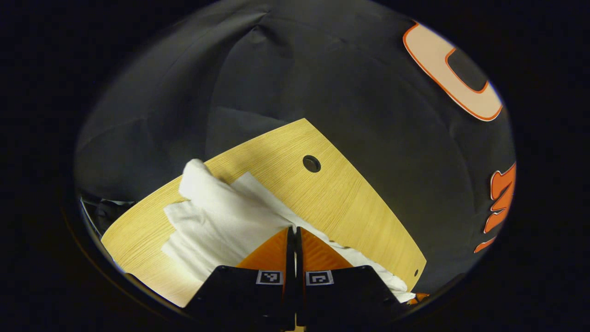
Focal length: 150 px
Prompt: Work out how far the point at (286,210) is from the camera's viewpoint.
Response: 12.9 in

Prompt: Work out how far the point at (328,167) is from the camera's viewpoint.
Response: 18.3 in

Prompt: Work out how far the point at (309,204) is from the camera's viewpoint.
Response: 14.4 in

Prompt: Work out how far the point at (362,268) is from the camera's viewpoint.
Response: 2.5 in

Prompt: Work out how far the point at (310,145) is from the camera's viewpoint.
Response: 19.0 in

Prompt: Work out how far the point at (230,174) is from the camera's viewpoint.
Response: 12.2 in

